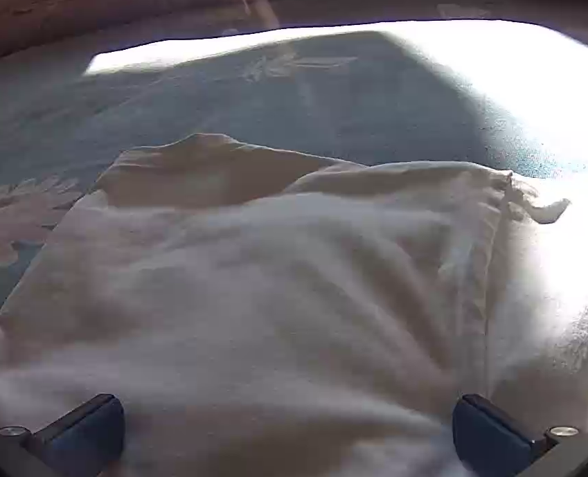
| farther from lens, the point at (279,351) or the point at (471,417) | the point at (279,351) |
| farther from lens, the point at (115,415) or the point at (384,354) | the point at (384,354) |
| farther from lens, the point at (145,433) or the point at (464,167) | the point at (464,167) |
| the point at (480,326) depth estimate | 16.0 centimetres |
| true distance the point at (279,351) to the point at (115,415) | 6.0 centimetres |
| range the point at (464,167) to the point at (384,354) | 12.5 centimetres |
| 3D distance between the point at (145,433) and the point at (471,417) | 9.8 centimetres |
